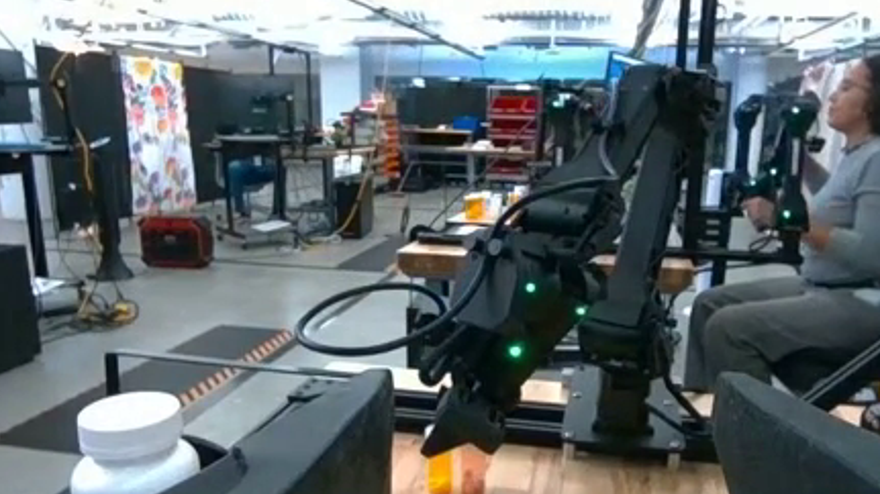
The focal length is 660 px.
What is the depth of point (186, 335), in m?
3.548
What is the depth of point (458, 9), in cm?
501.0
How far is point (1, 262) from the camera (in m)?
3.025
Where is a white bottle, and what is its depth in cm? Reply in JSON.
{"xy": [141, 458], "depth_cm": 35.3}
